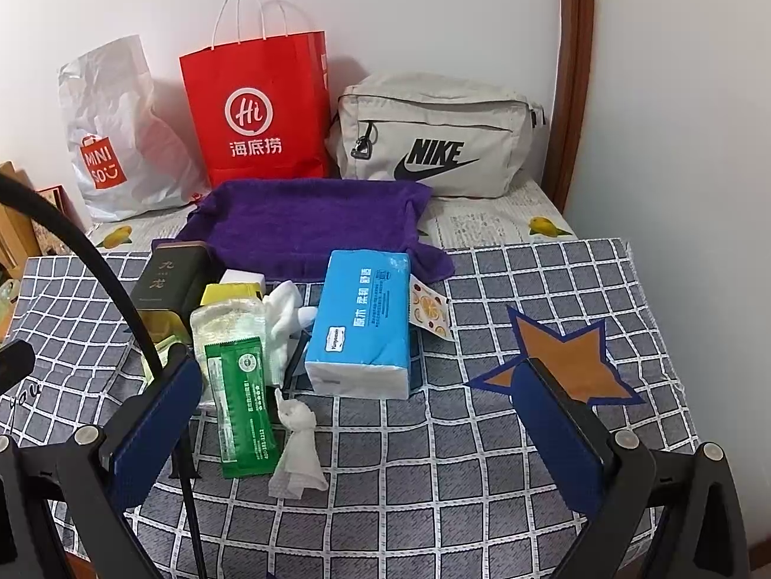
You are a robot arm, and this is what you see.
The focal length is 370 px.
**Would you need to add to the green sachet located at [240, 410]'s x-coordinate to reach the centre's x?
A. no
B. yes**
B.

**Where would you grab the green sachet located at [240, 410], its left or right side, to pull it out toward the nearest side edge of the image?
A. right
B. left**
B.

